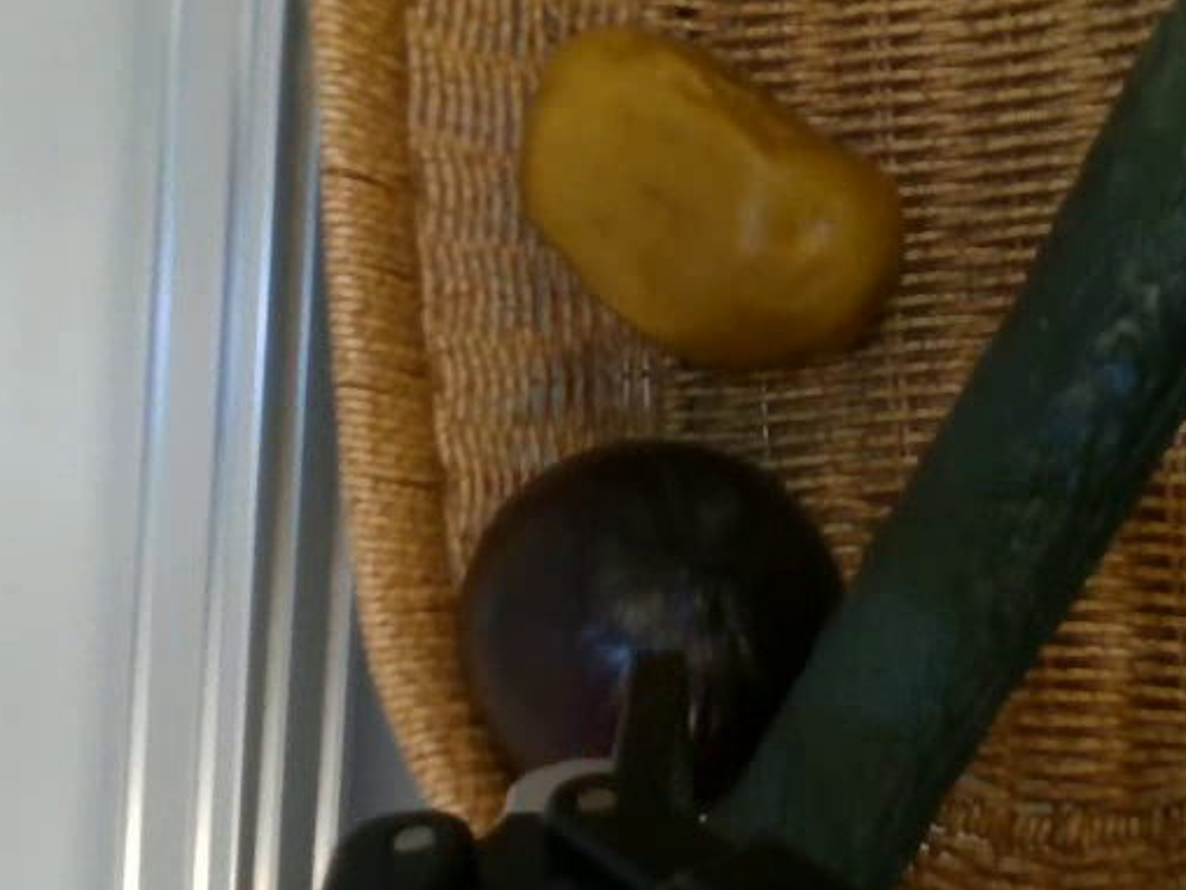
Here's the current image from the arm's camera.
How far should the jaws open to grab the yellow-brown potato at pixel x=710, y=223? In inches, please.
2.2 in
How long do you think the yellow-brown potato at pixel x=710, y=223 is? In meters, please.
0.088 m
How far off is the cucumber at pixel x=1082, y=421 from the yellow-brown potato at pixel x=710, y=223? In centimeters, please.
8.9 cm
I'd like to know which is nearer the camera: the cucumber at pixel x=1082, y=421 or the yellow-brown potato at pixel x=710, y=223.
the cucumber
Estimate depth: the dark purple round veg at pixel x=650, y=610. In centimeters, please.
27.1 cm
